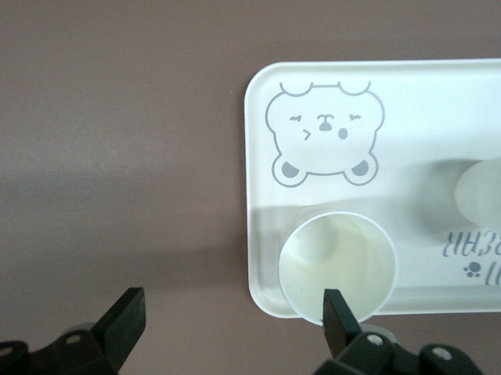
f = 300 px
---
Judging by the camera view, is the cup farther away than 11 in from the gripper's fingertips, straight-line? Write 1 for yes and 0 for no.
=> 0
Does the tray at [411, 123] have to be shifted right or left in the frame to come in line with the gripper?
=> Left.
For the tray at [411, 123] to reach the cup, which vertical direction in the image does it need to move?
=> Down.
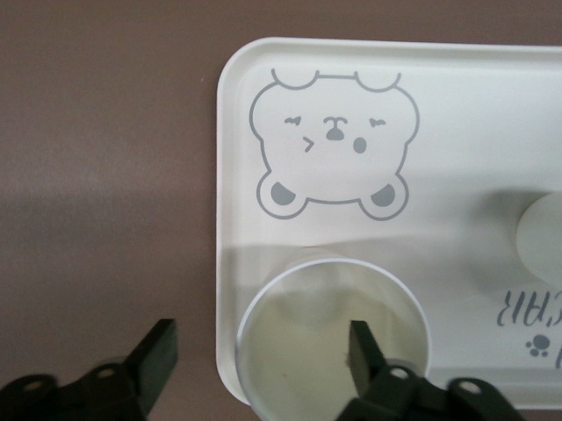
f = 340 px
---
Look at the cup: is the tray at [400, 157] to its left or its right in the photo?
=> Right.
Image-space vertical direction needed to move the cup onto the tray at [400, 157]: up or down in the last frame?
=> Up.
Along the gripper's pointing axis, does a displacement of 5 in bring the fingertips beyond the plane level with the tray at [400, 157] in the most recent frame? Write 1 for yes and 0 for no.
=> 1
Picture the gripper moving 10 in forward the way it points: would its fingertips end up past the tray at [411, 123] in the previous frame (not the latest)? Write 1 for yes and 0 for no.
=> 1
